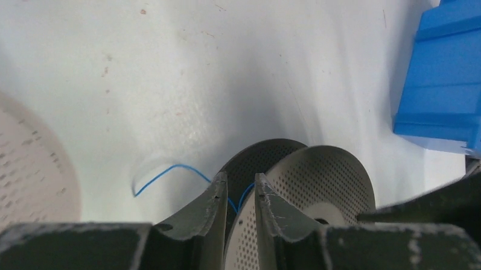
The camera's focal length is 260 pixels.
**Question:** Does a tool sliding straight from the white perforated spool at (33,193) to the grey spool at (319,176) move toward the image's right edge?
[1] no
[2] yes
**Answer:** 2

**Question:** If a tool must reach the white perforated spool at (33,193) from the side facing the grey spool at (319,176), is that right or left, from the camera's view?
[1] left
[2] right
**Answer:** 2

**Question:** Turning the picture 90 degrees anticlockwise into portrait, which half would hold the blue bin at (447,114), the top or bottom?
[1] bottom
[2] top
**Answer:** 2

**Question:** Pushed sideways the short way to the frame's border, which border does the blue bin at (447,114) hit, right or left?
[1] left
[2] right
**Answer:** 2

